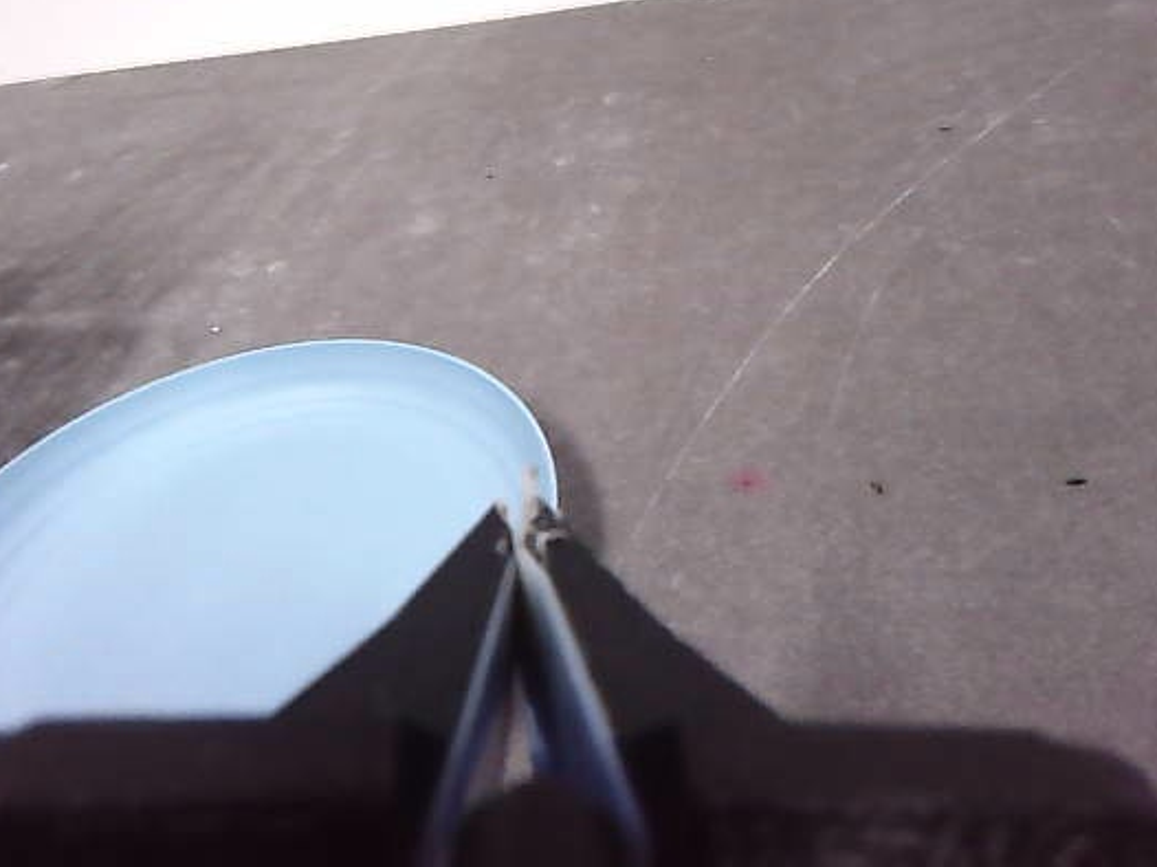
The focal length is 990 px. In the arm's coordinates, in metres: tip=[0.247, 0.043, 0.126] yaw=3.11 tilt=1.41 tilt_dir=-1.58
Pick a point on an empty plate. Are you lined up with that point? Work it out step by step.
Empty plate: at (196, 535)
Going straight down, the gripper lands: below the image
Gap right in the image ≈ -0.121 m
Gap up in the image ≈ 0.141 m
Image right, in the arm's axes = (cos(yaw), sin(yaw)) = (cos(3.11), sin(3.11)) = (-1.000, 0.032)
Image up, in the arm's axes = (-sin(yaw), cos(yaw)) = (-0.032, -1.000)
Move = gap right * image right + gap up * image up = -0.121 * (-1.000, 0.032) + 0.141 * (-0.032, -1.000) = (0.116, -0.145) m
Target = tip + move = (0.247, 0.043) + (0.116, -0.145) = (0.363, -0.102) m
Distance to move = sqrt(0.116^2 + (-0.145)^2) = 0.186 m
Lined up (within 0.02 m)? 0.186 >= 0.02, so no
